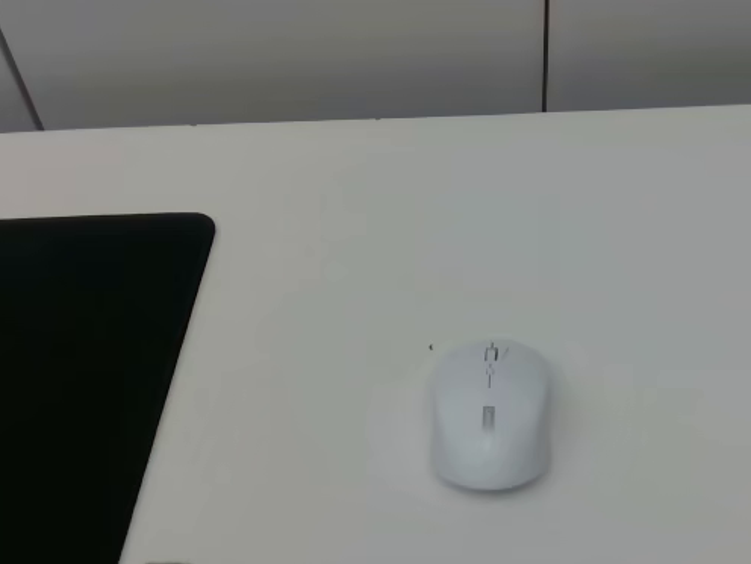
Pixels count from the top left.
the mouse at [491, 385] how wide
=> 59 millimeters
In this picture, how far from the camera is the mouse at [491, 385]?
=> 472 millimeters
